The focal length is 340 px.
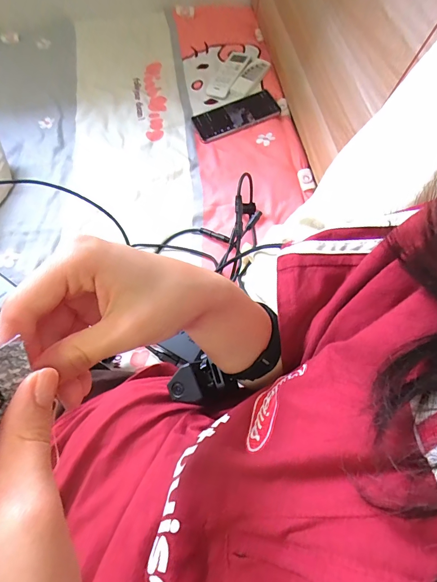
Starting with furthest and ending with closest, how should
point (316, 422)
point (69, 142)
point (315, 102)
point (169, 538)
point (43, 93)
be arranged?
point (43, 93), point (69, 142), point (315, 102), point (169, 538), point (316, 422)

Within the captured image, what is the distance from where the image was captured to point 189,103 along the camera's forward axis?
708 mm

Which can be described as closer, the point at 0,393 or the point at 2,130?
the point at 0,393

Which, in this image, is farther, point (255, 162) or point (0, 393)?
point (255, 162)

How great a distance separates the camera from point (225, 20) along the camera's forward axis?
809 millimetres

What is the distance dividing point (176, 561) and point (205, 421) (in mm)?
110

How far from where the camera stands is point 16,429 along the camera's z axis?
0.123 metres

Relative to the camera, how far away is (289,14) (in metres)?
0.657

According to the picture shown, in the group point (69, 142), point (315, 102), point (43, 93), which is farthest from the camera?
point (43, 93)

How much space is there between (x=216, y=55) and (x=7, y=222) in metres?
0.558

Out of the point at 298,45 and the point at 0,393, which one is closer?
the point at 0,393

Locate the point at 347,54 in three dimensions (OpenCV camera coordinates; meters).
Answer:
(0.180, -0.331, 0.479)

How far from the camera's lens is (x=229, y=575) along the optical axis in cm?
18.0

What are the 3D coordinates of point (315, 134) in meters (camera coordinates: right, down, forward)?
(0.164, -0.265, 0.579)

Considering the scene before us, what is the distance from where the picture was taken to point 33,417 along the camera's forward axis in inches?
5.05

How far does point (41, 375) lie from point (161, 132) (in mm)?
648

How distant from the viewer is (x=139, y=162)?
66.4 centimetres

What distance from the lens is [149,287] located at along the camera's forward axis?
17.2cm

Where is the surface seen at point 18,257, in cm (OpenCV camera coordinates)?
(-33.0, -5.4, 56.3)

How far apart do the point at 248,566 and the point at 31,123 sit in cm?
83.2

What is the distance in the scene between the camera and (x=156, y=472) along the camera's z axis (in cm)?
25.2

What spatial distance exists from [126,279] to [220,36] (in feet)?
2.951

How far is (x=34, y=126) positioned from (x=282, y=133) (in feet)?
1.661
